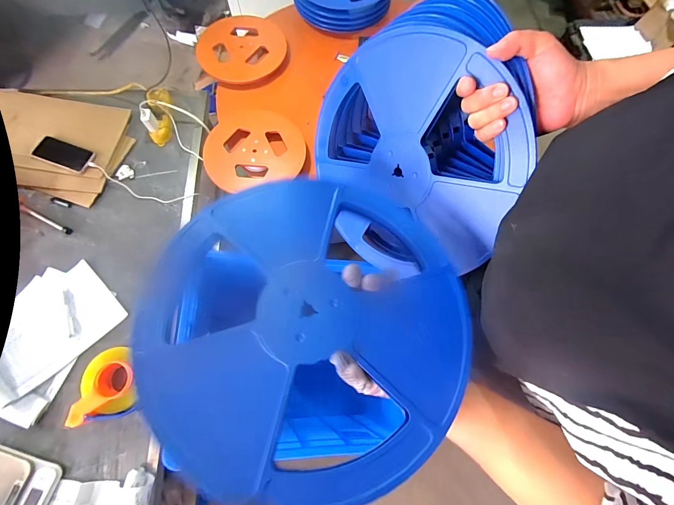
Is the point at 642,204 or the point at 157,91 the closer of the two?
the point at 642,204

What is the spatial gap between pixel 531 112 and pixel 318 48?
91.1cm

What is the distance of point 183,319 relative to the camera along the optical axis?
0.304 m

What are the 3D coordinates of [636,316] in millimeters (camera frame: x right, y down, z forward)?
(158, 34, 165)

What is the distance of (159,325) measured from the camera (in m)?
0.300

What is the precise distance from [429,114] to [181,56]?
1.770m

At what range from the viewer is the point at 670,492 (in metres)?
0.152

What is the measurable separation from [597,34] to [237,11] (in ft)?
5.909

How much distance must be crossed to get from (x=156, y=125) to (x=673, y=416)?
3.688 feet

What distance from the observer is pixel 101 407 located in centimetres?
67.4

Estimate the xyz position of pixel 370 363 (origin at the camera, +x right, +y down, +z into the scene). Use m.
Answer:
(0.032, 0.105, 0.295)

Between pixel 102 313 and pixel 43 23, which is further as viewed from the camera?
pixel 43 23

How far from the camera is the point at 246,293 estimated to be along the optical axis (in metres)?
0.317

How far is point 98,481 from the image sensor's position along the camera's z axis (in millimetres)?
669

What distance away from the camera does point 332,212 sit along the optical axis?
0.362 meters

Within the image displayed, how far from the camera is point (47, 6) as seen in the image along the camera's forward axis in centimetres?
154.3

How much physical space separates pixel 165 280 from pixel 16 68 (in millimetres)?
2030

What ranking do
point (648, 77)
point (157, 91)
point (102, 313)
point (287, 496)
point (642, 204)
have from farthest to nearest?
point (157, 91), point (102, 313), point (648, 77), point (287, 496), point (642, 204)

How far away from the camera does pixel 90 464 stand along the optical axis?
68.4 centimetres

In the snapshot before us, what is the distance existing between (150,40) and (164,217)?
135.7cm

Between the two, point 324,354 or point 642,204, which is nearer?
point 642,204

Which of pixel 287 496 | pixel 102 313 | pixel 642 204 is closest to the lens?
pixel 642 204

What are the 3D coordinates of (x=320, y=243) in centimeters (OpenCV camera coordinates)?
(-1.9, -1.0, 34.6)
